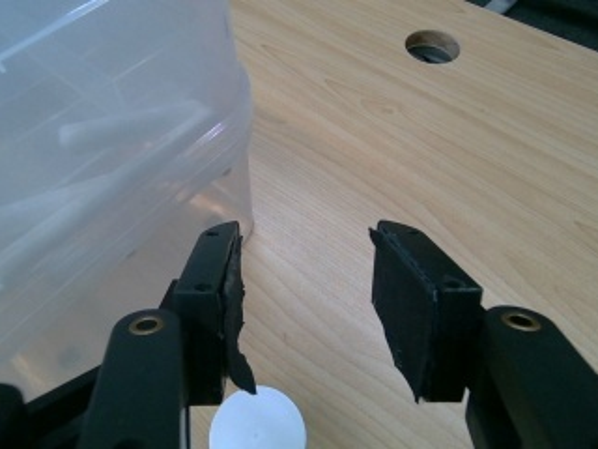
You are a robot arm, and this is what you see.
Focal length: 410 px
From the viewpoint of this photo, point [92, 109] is 0.137 m away.
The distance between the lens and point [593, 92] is 0.354 m.
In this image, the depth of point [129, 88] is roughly 0.145 m.
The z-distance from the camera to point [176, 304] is 0.073 m.
